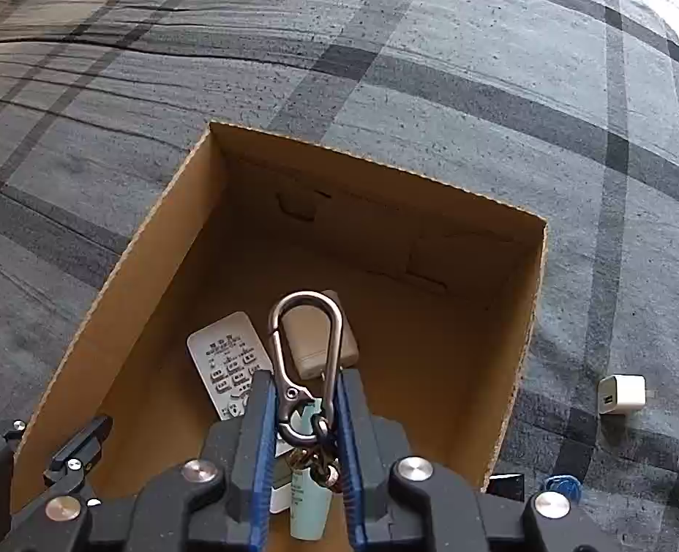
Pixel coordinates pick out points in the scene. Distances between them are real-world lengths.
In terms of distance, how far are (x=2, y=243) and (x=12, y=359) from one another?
13.3 centimetres

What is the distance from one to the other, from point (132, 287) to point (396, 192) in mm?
160

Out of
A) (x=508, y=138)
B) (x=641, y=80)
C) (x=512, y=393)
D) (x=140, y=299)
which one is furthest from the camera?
(x=641, y=80)

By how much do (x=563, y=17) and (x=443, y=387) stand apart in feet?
1.745

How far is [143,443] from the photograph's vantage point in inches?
11.09

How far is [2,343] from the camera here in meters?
0.310

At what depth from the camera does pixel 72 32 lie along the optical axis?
0.518 meters

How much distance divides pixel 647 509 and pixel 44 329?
507 mm

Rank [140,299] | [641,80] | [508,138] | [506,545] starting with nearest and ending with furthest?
[506,545] < [140,299] < [508,138] < [641,80]

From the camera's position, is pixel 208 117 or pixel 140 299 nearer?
pixel 140 299

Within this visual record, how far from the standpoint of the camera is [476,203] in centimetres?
24.1

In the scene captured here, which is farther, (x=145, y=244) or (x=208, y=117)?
(x=208, y=117)

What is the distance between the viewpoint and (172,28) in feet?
1.653

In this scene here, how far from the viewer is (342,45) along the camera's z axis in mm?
460

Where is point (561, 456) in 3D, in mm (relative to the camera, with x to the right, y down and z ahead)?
(160, 128, 276)

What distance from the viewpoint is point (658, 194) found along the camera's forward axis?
0.372 metres

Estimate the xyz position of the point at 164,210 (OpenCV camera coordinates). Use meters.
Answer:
(-0.100, -0.038, 0.244)

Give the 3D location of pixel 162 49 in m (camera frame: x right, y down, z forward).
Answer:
(-0.219, -0.286, 0.484)

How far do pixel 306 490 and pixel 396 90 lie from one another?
370 mm

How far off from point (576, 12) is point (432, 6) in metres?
0.224

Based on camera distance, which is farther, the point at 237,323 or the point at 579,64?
the point at 579,64

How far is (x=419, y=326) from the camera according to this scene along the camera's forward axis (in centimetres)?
32.2

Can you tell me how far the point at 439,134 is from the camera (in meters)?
0.400
